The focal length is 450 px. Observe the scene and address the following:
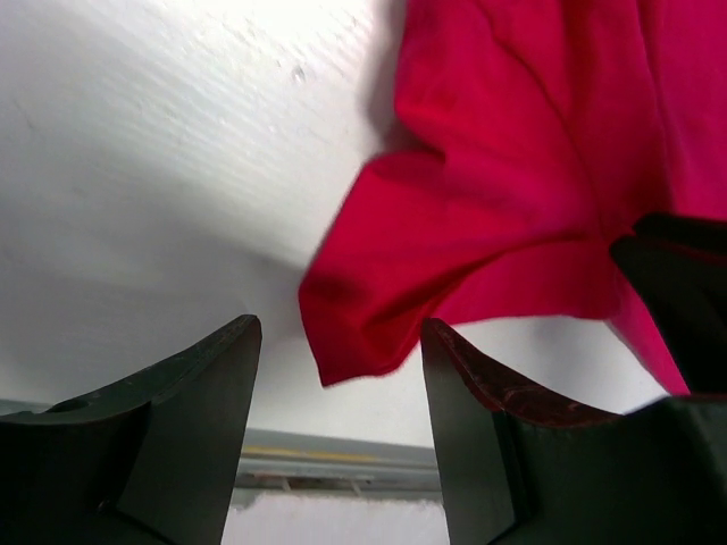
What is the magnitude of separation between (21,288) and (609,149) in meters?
0.218

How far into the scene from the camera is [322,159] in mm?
146

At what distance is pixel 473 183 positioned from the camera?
15.7 cm

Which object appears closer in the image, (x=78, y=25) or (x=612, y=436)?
(x=612, y=436)

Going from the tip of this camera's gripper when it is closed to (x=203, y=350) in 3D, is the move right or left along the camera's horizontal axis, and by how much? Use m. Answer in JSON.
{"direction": "left", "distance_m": 0.032}

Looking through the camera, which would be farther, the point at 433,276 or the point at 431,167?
the point at 433,276

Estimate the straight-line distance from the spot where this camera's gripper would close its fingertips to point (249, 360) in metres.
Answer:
0.031

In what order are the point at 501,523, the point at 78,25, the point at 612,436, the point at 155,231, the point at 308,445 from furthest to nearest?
the point at 308,445 → the point at 155,231 → the point at 78,25 → the point at 501,523 → the point at 612,436

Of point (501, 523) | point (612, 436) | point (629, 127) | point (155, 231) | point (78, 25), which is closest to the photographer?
point (612, 436)

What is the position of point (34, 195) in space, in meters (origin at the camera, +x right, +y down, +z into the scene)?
(-0.084, -0.021, 0.116)

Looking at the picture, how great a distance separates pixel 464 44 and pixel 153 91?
0.299ft

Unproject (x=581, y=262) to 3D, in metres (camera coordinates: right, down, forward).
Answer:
(0.112, -0.007, 0.219)

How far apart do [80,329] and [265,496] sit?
0.132m

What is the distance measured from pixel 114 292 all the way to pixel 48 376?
1.44 inches

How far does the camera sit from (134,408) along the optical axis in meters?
0.072

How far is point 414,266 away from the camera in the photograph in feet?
0.593

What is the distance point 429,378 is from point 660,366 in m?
0.300

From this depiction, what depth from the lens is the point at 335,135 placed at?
0.144 m

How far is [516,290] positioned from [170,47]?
0.563 feet

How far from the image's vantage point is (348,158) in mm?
150

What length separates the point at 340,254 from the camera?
0.166 meters

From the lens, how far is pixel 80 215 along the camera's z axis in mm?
123

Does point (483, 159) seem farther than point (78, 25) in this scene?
Yes

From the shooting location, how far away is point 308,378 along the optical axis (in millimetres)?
195

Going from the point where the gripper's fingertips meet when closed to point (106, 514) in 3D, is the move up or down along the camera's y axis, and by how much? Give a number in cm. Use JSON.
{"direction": "down", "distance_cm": 1.9}

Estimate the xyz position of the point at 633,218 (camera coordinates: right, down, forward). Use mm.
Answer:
(133, -28, 210)

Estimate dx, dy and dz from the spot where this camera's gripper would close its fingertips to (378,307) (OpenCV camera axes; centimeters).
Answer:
(1.5, -0.4, 3.2)
